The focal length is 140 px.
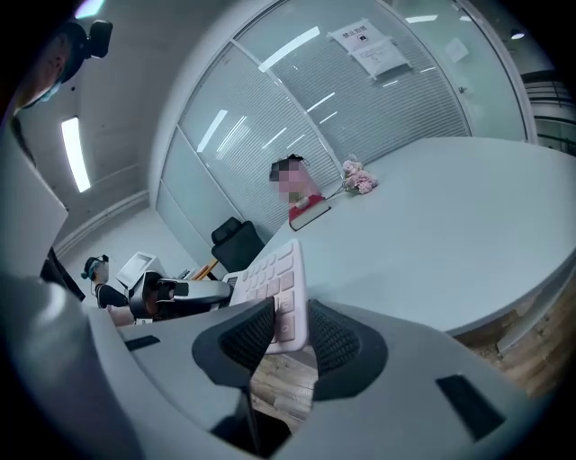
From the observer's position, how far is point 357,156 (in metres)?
0.838

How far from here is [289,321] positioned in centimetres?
8.9

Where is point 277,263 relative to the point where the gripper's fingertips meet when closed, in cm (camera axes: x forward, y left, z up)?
(3.6, 0.7, 1.9)

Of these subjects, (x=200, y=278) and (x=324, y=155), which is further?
(x=200, y=278)

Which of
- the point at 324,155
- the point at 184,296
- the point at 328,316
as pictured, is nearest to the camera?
the point at 328,316

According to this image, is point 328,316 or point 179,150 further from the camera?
point 179,150

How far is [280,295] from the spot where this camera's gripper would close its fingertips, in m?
0.006

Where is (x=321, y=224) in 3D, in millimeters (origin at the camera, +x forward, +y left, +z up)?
(453, -105, 28)

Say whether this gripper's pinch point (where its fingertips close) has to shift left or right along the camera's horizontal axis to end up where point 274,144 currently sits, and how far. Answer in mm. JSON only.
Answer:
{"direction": "left", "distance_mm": 119}

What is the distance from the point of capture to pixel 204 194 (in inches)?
59.69

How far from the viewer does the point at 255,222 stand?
145.7 centimetres

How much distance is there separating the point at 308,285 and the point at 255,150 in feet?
3.886

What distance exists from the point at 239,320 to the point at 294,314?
4.0cm

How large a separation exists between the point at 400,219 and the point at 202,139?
174.2 centimetres

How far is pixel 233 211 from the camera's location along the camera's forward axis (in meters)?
1.493

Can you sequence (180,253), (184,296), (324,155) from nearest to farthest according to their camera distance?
1. (184,296)
2. (324,155)
3. (180,253)

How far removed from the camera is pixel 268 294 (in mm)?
123

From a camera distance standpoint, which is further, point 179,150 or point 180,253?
point 180,253

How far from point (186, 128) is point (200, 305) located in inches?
76.22

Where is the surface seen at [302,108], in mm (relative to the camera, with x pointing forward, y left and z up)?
(760, -86, 879)

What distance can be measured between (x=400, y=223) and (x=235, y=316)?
287mm

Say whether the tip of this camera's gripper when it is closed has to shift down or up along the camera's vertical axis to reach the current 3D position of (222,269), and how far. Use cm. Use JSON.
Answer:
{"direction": "down", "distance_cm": 62.3}

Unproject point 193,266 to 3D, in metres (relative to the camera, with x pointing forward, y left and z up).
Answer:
(2.668, 2.230, -0.780)

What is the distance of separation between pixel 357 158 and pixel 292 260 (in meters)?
1.022

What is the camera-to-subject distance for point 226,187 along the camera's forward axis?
134.3 cm

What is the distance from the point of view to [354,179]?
1.422ft

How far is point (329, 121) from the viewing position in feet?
2.539
